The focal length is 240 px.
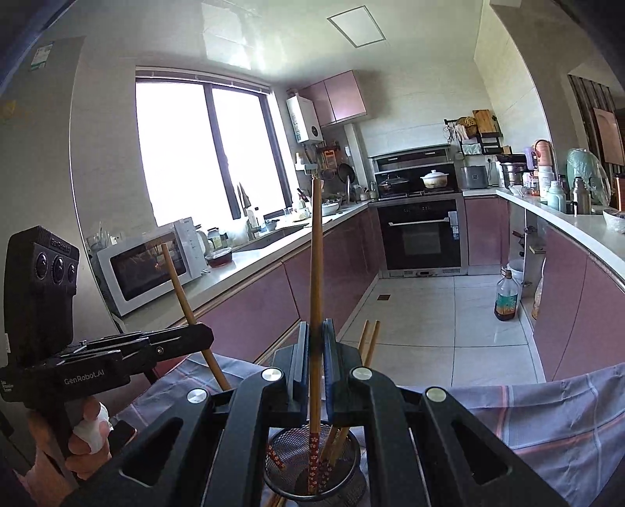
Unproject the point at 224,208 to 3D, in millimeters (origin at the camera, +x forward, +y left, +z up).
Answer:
(1655, 664, 455)

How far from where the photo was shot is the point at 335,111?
219.8 centimetres

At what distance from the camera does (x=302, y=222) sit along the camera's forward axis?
1859mm

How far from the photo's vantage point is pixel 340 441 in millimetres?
172

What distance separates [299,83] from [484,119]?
205.1 centimetres

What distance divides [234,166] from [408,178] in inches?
65.52

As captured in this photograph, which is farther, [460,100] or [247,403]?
[460,100]

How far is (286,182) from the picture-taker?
229.2 centimetres

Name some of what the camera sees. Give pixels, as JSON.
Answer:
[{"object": "holder", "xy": [347, 452]}, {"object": "dark phone", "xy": [123, 429]}]

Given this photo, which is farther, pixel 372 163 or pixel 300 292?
pixel 372 163

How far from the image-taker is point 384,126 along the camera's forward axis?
2266 millimetres

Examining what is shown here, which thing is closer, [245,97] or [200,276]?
[200,276]

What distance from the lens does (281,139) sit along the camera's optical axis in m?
2.119

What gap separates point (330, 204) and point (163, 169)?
1.390 meters

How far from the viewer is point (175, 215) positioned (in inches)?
51.09

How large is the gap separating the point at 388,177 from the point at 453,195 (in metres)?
0.710

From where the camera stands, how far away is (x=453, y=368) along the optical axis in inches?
42.92

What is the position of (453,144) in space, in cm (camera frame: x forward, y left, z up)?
(194.8, -146.0, 132.2)
